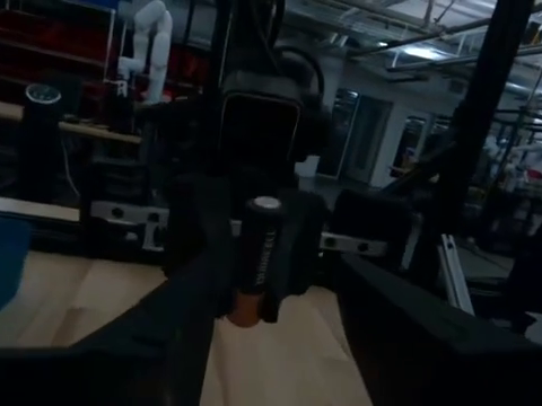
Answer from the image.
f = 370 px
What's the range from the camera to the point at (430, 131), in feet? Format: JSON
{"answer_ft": 15.4}
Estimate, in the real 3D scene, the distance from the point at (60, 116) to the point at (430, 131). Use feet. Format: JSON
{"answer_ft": 14.3}
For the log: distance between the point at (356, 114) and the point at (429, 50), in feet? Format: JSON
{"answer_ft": 3.9}
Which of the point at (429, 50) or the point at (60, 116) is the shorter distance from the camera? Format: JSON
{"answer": "point at (60, 116)"}
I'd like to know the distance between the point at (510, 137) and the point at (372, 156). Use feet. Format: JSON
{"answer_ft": 5.3}
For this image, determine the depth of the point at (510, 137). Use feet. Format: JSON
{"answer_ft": 15.2}
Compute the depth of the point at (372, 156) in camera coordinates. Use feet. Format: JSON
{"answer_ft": 16.0}
